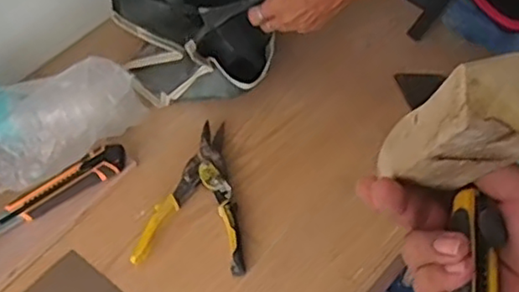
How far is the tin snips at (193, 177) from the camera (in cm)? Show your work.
Edges: (222, 124), (133, 264)
Actual size ~ 22.8 cm
Size in the image = sqrt((222 - 133)**2 + (264 - 124)**2) = 166 px
Focal length ~ 630 px
Depth = focal length * actual size / size in the image = 630 * 22.8 / 166 = 86.5 cm
